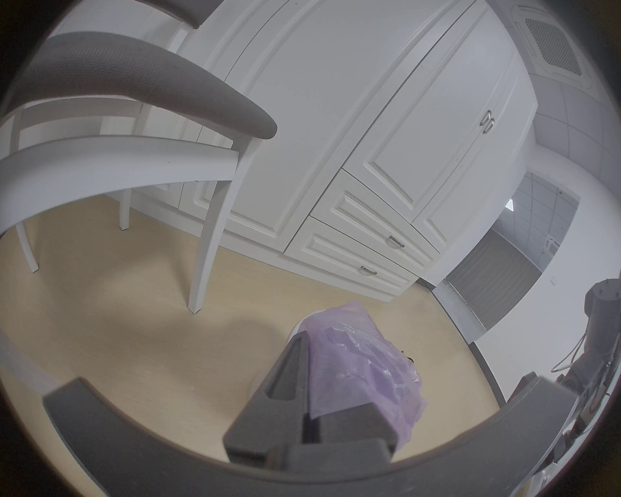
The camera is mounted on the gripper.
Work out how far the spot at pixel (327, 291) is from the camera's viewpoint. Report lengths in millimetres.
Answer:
Approx. 752 mm
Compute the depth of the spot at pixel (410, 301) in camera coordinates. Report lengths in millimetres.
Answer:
Approx. 1283 mm
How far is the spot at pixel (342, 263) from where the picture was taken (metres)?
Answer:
Approx. 0.711 m
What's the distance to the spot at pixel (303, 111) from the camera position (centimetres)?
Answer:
Approx. 36.2 cm
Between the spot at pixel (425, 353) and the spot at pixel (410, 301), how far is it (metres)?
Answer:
Approx. 0.553 m
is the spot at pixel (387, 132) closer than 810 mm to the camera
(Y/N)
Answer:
Y
